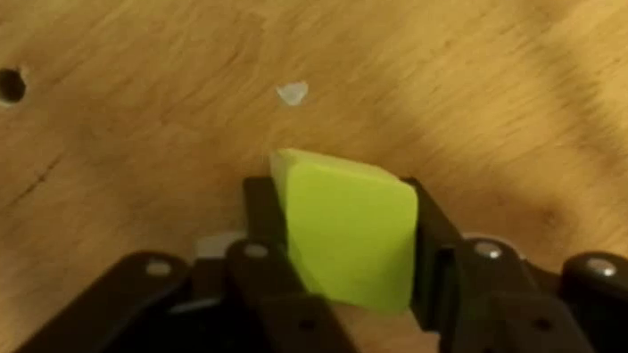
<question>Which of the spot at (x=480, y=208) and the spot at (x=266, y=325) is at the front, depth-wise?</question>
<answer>I'd say the spot at (x=266, y=325).</answer>
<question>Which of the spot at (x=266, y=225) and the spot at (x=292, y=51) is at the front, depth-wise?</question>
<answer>I'd say the spot at (x=266, y=225).</answer>
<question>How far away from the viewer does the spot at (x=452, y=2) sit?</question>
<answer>It's 166 millimeters away.</answer>
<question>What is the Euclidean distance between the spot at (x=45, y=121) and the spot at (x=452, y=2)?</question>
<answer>approx 106 millimeters</answer>
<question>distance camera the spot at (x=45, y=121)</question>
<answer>Somewhere near 159 millimeters.</answer>
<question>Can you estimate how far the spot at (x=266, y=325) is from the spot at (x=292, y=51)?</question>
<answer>~86 millimeters</answer>
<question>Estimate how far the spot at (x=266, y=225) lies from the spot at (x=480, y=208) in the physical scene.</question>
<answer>I get 63 millimeters.</answer>
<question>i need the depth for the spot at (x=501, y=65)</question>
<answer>Maybe 170 millimeters.</answer>
